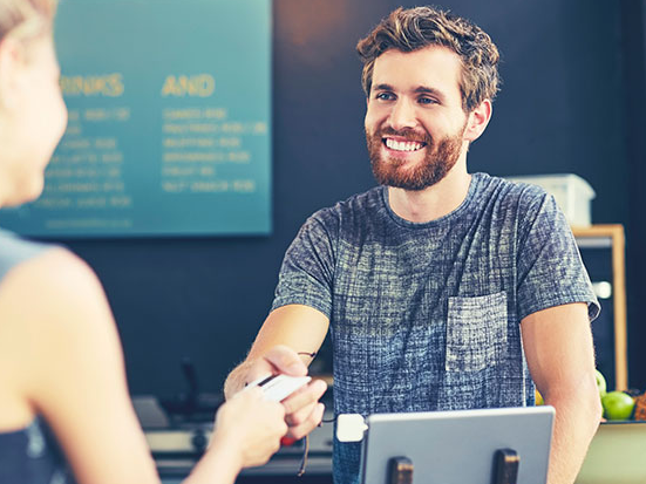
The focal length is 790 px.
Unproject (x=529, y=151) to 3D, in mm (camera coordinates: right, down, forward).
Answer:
(787, -344, 3036)

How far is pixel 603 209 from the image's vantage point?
299 cm

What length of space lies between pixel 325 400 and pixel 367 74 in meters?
1.33

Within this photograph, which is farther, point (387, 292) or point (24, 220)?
point (24, 220)

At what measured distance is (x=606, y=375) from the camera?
264 cm

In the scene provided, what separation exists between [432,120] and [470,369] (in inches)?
20.2

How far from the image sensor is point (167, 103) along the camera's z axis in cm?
313

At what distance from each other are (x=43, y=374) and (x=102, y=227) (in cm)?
256

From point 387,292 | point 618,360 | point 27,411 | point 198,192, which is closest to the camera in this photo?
point 27,411

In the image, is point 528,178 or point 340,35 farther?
point 340,35

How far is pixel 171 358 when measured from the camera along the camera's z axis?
309cm

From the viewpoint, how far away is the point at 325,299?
159 cm

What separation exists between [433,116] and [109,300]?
1886 millimetres

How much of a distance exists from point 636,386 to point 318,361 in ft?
3.82

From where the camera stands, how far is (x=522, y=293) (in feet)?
4.86

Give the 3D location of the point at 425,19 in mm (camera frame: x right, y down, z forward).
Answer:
(212, -464, 1656)

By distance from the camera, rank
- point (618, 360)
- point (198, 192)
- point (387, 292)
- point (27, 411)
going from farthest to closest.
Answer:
point (198, 192) → point (618, 360) → point (387, 292) → point (27, 411)

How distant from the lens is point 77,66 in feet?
10.4

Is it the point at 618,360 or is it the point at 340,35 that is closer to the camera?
the point at 618,360

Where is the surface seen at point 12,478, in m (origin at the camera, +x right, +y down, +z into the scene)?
(-0.24, 0.19, 0.62)

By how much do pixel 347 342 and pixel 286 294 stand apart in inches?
6.1

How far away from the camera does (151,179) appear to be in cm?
311

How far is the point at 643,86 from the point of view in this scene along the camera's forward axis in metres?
2.85
